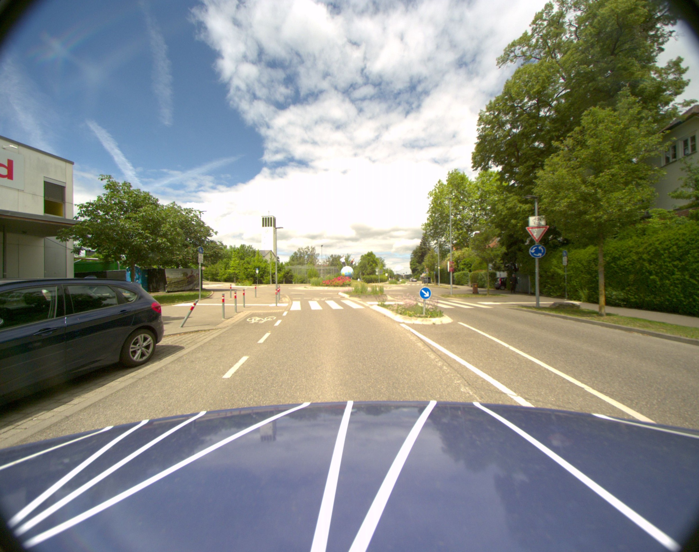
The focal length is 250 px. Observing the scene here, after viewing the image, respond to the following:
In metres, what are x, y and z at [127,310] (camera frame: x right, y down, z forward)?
(-3.88, 0.55, 4.27)

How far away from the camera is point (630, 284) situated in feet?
37.4

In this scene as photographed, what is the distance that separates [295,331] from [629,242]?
53.3 feet

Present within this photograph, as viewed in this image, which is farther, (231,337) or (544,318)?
(544,318)

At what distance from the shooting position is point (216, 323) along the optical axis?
8.88 meters

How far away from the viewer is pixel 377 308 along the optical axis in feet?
36.7

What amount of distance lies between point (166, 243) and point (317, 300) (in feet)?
29.7

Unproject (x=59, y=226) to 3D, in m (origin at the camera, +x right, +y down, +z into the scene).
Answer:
(-16.13, -2.86, 13.57)

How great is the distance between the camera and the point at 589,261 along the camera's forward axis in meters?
13.9

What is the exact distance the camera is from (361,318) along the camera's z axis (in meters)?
9.57

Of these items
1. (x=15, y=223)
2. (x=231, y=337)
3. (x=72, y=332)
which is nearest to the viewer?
(x=72, y=332)

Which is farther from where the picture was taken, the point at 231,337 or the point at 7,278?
the point at 7,278

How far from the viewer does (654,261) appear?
407 inches

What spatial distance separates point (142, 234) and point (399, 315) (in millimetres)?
13246

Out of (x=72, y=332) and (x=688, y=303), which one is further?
(x=688, y=303)

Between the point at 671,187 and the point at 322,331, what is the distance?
77.5 ft

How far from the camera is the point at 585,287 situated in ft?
46.9

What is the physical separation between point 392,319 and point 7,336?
26.6 ft

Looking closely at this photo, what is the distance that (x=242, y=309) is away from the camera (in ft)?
39.6

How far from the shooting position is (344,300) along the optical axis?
54.4 ft

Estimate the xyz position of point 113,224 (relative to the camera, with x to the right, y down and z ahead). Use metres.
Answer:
(-11.04, -2.51, 11.41)

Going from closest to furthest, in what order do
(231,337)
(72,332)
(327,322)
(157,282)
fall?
1. (72,332)
2. (231,337)
3. (327,322)
4. (157,282)

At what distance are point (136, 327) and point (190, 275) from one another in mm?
20591
